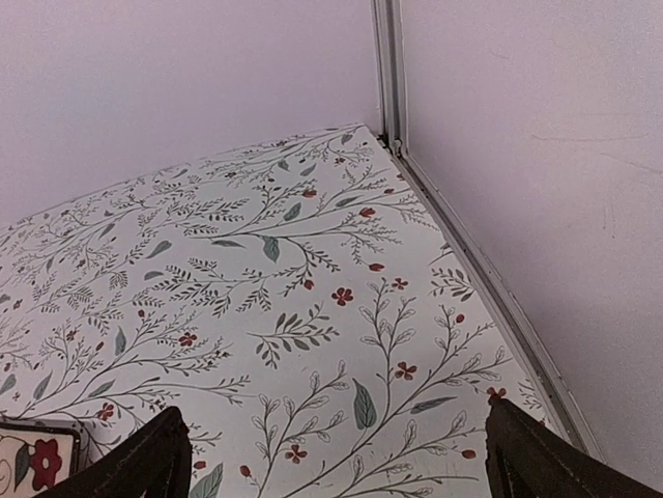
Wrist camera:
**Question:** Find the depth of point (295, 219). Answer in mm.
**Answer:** around 351mm

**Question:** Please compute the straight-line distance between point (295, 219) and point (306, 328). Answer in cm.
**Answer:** around 13.2cm

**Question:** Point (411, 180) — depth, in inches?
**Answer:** around 17.1in

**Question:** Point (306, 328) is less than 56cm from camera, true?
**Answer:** yes

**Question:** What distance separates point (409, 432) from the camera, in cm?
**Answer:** around 18.6cm

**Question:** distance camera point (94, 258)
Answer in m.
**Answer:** around 0.347m

